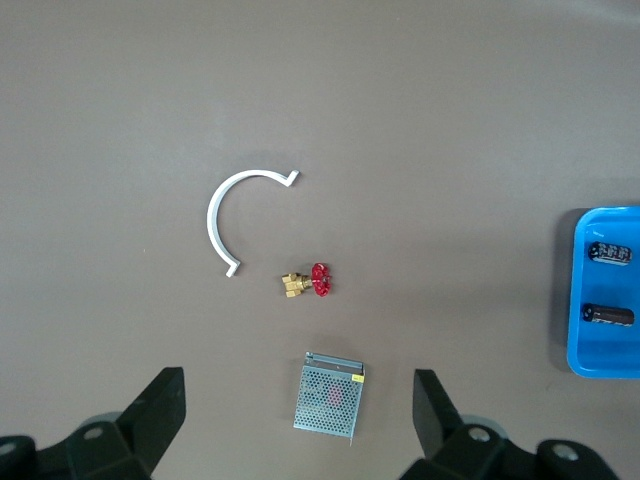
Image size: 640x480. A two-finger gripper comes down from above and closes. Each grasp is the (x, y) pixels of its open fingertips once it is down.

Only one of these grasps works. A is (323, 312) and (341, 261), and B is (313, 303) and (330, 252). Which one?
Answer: B

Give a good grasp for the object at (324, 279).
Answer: [[307, 278], [335, 277]]

